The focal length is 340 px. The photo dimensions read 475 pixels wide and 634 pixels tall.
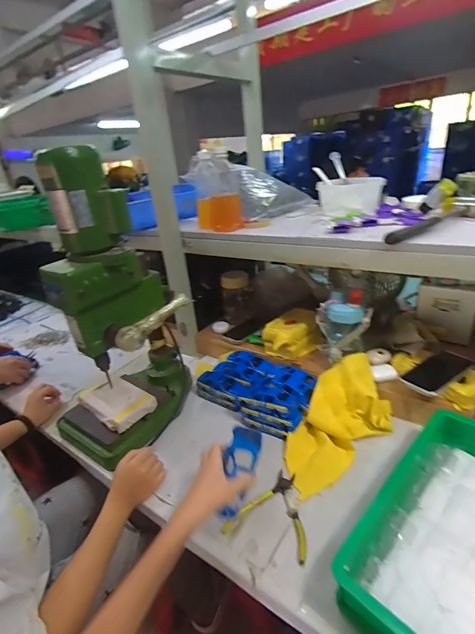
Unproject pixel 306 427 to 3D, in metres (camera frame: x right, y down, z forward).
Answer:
(0.146, 0.233, 0.721)

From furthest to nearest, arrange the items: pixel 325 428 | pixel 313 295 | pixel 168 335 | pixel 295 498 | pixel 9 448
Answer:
pixel 9 448
pixel 313 295
pixel 168 335
pixel 325 428
pixel 295 498

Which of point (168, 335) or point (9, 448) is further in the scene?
point (9, 448)

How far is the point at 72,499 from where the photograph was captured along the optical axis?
0.751 metres

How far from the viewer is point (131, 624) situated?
1.278 ft

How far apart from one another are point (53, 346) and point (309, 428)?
3.082 ft

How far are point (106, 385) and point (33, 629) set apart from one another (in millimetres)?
432

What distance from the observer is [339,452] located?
65.3 centimetres

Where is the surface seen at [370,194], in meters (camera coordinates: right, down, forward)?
(0.336, -0.311, 0.867)

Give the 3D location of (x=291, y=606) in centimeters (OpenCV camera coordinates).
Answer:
(7.1, 38.3, 45.3)

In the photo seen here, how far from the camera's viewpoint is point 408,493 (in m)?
0.539

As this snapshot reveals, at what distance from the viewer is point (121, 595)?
0.391 m

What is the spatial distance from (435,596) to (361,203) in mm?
787

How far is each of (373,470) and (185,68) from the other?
1067 mm

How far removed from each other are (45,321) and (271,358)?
1.015m

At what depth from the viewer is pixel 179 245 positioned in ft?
3.071

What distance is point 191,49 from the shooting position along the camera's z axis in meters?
1.072

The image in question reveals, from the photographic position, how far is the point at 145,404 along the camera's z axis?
739 mm

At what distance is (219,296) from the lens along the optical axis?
1.163 meters

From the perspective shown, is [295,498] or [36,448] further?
[36,448]

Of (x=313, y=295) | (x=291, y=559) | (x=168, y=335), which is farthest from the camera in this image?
(x=313, y=295)

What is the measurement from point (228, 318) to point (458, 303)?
2.033 feet

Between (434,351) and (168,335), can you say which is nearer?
(434,351)
